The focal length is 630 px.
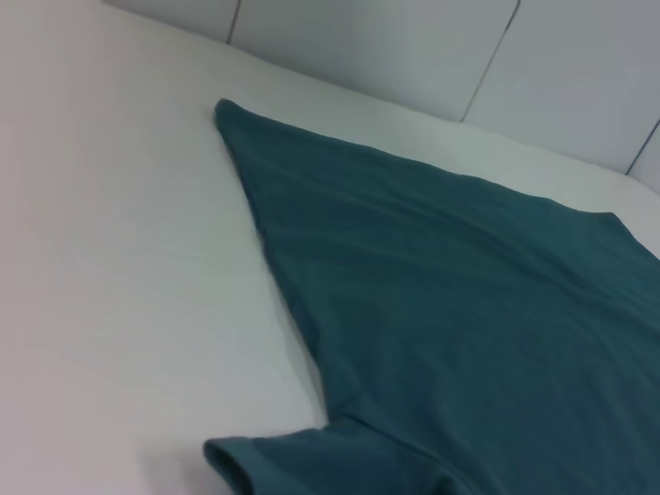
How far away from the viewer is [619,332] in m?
0.514

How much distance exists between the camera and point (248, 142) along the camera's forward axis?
0.571 m

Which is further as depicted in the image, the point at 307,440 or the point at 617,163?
the point at 617,163

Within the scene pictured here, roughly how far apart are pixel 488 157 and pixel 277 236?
552 mm

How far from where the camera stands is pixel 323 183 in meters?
0.560

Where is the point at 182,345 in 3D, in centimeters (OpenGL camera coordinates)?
(-6.7, -4.5, -30.0)

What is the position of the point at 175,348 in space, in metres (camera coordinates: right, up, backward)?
(-0.069, -0.045, -0.296)

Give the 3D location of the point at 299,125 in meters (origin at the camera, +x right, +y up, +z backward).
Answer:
(-0.026, 0.140, -0.691)

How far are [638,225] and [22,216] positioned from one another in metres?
0.807

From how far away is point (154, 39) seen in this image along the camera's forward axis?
764 mm

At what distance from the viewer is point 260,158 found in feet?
1.801

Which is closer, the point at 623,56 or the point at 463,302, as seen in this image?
the point at 463,302

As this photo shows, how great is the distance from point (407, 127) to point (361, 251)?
0.452 metres

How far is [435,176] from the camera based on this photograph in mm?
701

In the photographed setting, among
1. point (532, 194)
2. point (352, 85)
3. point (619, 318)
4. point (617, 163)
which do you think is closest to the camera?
point (619, 318)

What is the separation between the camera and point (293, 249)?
1.399ft

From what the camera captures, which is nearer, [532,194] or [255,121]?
[255,121]

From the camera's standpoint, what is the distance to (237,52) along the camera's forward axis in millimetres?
872

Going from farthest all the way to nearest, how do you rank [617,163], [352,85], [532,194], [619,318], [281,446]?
[617,163] > [352,85] > [532,194] > [619,318] > [281,446]

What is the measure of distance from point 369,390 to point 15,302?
0.562 ft

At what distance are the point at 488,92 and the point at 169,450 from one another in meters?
0.912

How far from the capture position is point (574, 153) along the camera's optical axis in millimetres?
1141

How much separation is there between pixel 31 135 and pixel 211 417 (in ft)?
0.877
